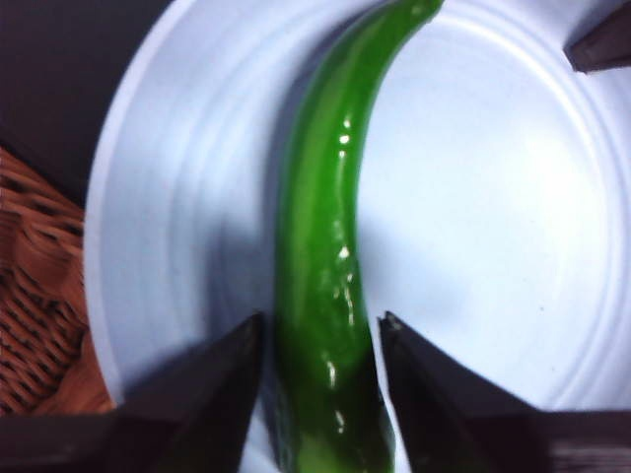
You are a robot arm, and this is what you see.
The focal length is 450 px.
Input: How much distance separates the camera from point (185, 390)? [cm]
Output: I'd estimate 8.8 cm.
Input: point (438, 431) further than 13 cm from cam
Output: No.
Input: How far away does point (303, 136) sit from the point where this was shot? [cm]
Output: It's 12.0 cm away.
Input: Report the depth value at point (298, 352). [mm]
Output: The depth is 117 mm.
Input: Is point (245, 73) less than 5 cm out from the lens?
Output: No.
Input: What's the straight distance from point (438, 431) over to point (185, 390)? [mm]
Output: Roughly 51 mm in a straight line.
